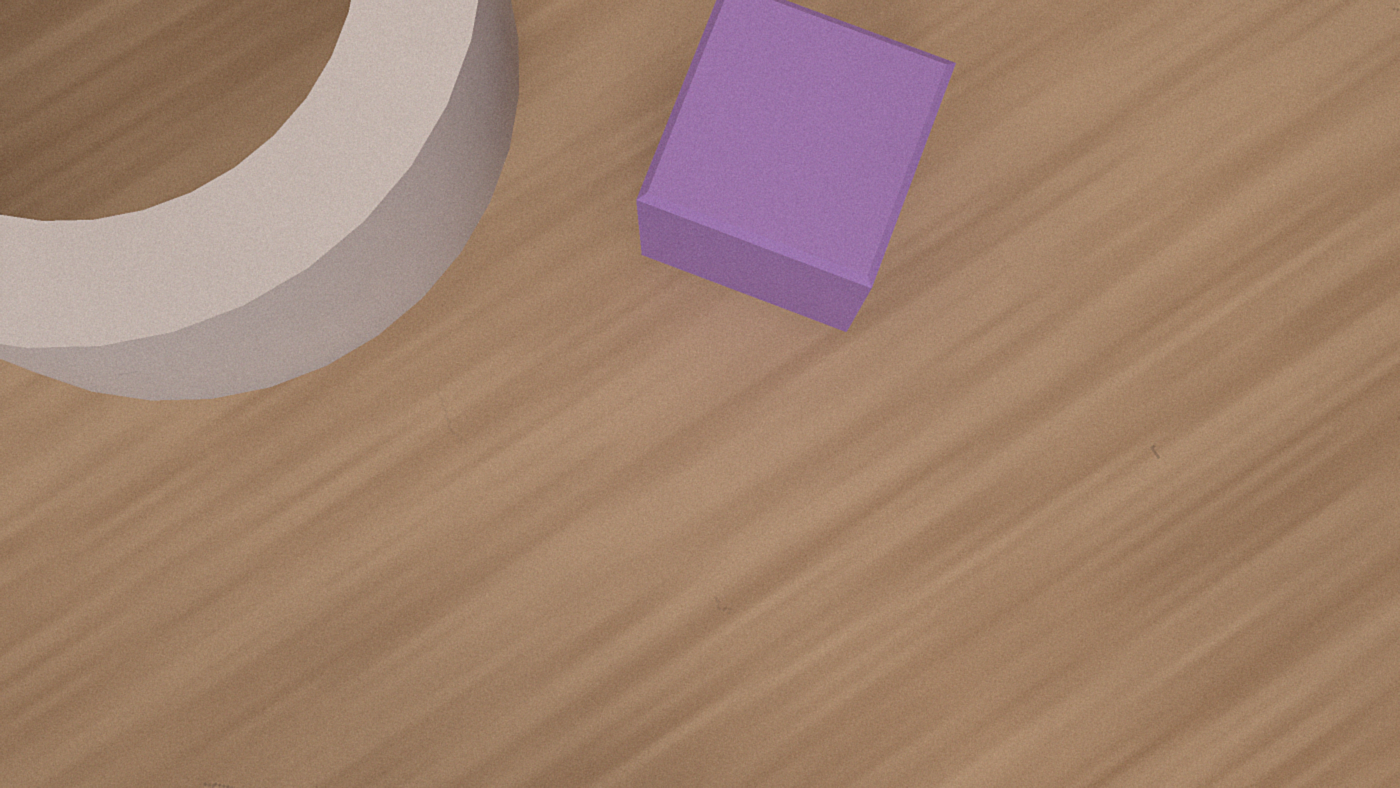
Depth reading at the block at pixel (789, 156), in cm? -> 21.9
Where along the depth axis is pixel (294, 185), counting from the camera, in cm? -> 20.5
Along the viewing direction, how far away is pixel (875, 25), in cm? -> 26.0
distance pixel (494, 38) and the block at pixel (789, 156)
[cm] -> 4.7
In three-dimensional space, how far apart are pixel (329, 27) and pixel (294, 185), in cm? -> 6.4
